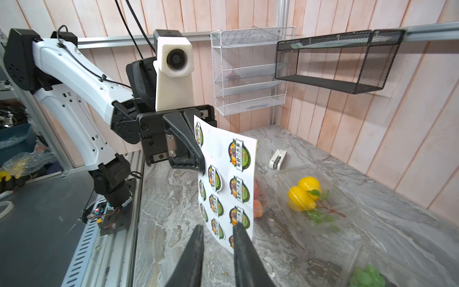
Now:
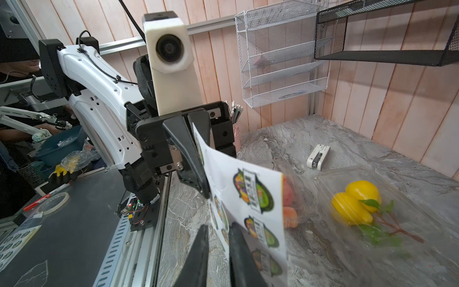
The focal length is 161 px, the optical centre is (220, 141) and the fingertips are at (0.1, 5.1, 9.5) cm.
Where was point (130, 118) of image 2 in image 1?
[117, 116]
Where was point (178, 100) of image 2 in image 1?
[175, 100]
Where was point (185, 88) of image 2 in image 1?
[182, 91]
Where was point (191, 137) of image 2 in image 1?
[189, 128]
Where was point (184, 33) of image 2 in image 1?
[189, 49]
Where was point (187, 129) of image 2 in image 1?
[185, 122]
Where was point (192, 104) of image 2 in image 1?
[185, 105]
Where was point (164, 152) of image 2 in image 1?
[160, 142]
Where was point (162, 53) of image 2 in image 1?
[170, 61]
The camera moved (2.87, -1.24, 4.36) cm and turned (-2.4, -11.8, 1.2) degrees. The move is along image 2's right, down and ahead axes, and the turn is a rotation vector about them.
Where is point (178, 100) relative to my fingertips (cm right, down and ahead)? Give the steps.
Match in image 1: (175, 100)
Lens distortion: small
With the camera's turn undone = (175, 100) rotated by (2.4, 11.8, -1.2) degrees = (208, 95)
Disparity in x = 208 − 178 = 30 px
Pixels from centre = 208 − 220 = -12 px
Depth = (focal length × move right − pixels from centre × move ahead) / disparity = (161 × 2.87 − (-12) × 4.36) / 30 = (462.07 − (-52.32)) / 30 = 514.39 / 30 = 17.1 cm
Right of the camera ≈ -4.4 cm
Down from the camera ≈ -4.1 cm
Offset = (right, down, depth) − fingertips = (-4.4, -4.1, 17.1) − (0.1, 5.1, 9.5) = (-4.5, -9.2, 7.6) cm
Would closing now pinch that exact spot? no
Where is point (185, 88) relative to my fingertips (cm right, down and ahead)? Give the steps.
Match in image 1: (182, 91)
Lens distortion: small
With the camera's turn undone = (182, 91) rotated by (2.4, 11.8, -1.2) degrees = (214, 85)
Disparity in x = 214 − 185 = 29 px
Pixels from centre = 214 − 220 = -6 px
Depth = (focal length × move right − pixels from centre × move ahead) / disparity = (161 × 2.87 − (-6) × 4.36) / 29 = (462.07 − (-26.16)) / 29 = 488.23 / 29 = 16.8 cm
Right of the camera ≈ -3.6 cm
Down from the camera ≈ -5.1 cm
Offset = (right, down, depth) − fingertips = (-3.6, -5.1, 16.8) − (0.1, 5.1, 9.5) = (-3.7, -10.2, 7.3) cm
Would closing now pinch that exact spot? no
